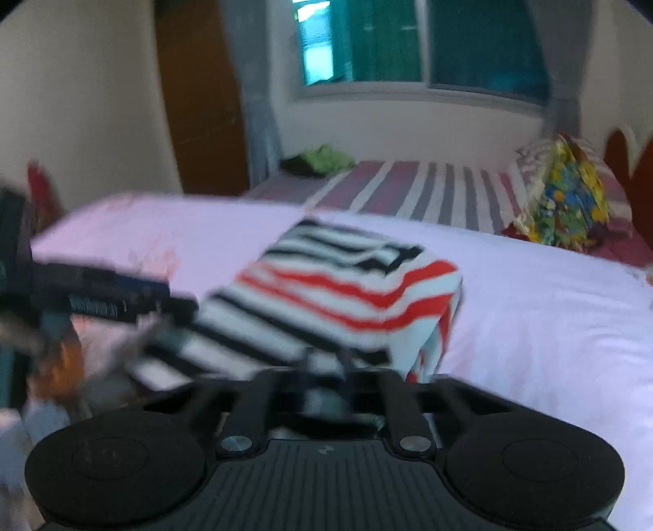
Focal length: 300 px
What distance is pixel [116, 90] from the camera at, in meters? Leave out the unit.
1.60

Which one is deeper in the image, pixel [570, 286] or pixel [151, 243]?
pixel [151, 243]

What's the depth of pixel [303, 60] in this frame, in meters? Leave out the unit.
1.59

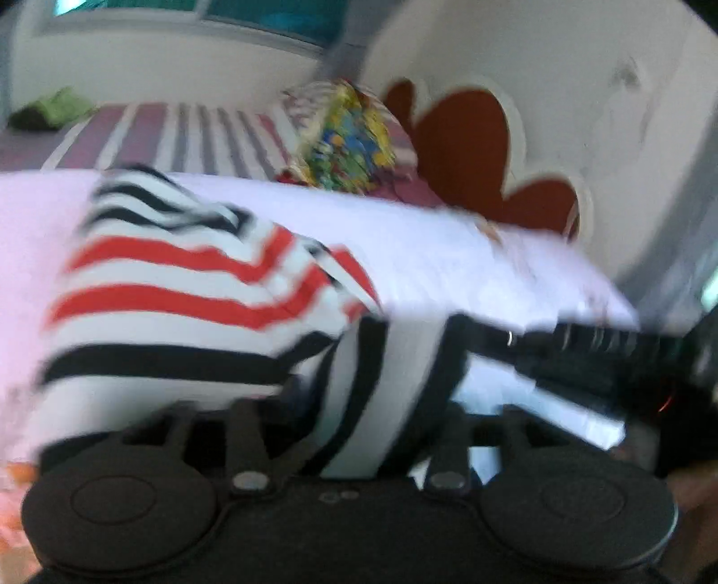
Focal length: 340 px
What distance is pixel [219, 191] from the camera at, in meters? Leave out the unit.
0.33

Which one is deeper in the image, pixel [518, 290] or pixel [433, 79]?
pixel [433, 79]

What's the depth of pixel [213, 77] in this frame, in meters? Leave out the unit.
1.26

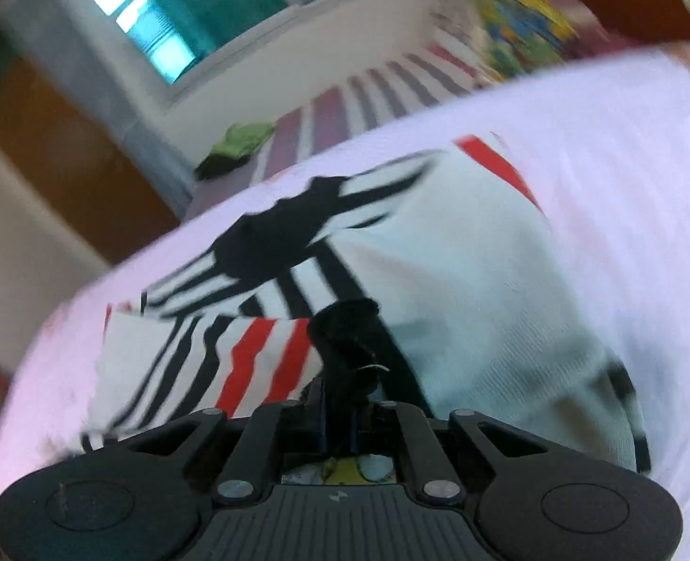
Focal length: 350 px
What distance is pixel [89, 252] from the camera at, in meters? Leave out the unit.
2.08

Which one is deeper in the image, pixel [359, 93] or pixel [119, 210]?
pixel [119, 210]

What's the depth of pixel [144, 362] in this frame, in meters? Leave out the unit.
0.29

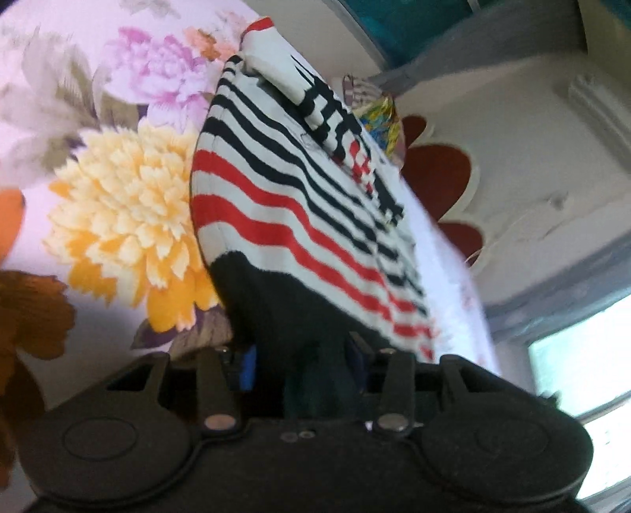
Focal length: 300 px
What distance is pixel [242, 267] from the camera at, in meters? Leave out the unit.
0.14

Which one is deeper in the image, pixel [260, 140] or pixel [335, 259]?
pixel [335, 259]

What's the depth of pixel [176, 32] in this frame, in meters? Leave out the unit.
0.18

